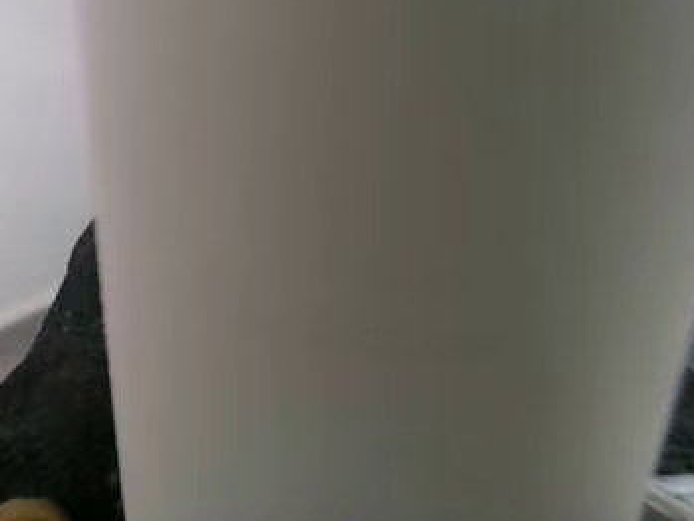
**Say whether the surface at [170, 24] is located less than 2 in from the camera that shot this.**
no

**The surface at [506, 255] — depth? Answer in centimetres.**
6.6 cm

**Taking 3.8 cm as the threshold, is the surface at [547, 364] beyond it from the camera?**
yes

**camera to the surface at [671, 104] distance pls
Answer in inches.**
2.5 in

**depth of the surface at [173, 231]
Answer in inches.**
2.7 in

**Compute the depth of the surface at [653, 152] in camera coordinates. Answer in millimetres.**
66 mm

